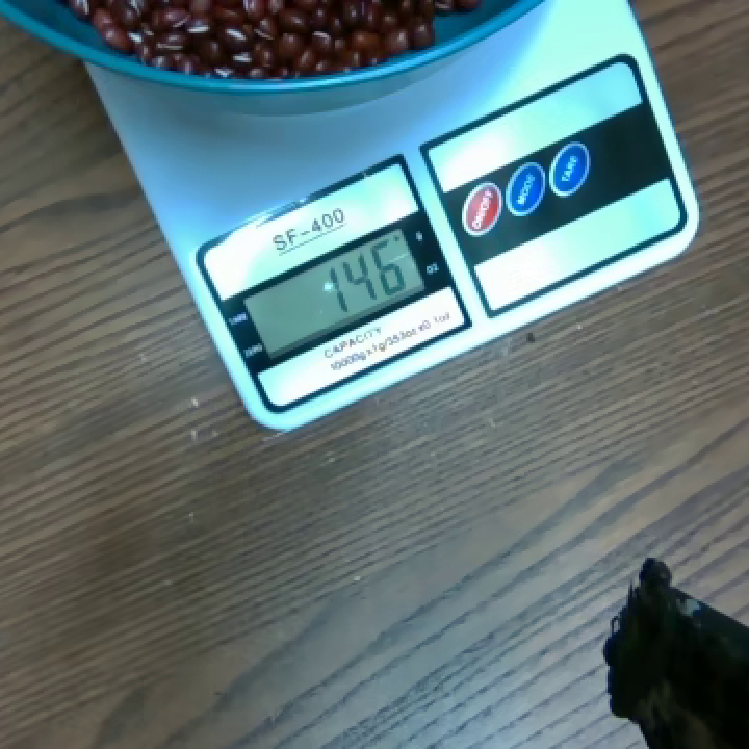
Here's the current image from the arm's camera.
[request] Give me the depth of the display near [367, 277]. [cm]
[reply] Roughly 20.5 centimetres.
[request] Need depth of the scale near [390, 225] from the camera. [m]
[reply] It's roughly 0.203 metres from the lens.
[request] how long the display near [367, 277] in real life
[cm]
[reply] I'd say 5.2 centimetres.
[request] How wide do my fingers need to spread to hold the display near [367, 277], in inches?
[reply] Around 0.8 inches, I'd say.
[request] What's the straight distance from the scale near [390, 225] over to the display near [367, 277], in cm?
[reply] ~1.7 centimetres
